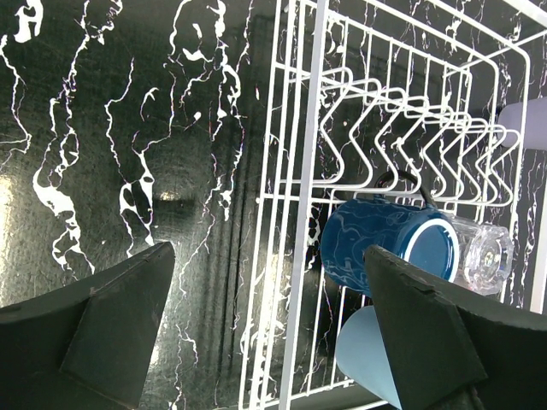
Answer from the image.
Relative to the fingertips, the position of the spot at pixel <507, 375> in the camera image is lower.
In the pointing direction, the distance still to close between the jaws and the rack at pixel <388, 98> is 10.0 in.
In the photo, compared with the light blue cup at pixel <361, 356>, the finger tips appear higher.
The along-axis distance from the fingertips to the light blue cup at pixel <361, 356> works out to 0.5 in.
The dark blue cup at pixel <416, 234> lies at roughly 9.7 in from the camera.
